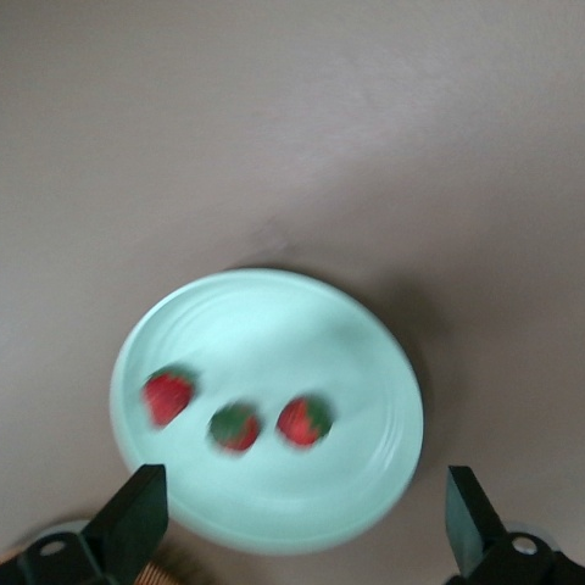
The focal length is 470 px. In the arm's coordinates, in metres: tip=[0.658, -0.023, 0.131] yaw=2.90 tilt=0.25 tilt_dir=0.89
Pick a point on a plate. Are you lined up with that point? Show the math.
Plate: pixel (360, 355)
Spot straight below the gripper: (343, 330)
Gap right in the image ≈ 0.010 m
Gap up in the image ≈ -0.016 m
Image right, in the arm's axes = (cos(yaw), sin(yaw)) = (cos(2.90), sin(2.90)) = (-0.971, 0.239)
Image up, in the arm's axes = (-sin(yaw), cos(yaw)) = (-0.239, -0.971)
Move = gap right × image right + gap up × image up = 0.010 × (-0.971, 0.239) + (-0.016) × (-0.239, -0.971) = (-0.006, 0.018) m
New position = tip + move = (0.658, -0.023) + (-0.006, 0.018) = (0.652, -0.005) m
Distance to move = √((-0.006)² + 0.018²) = 0.019 m
Lined up (within 0.02 m)? 0.019 < 0.02, so yes
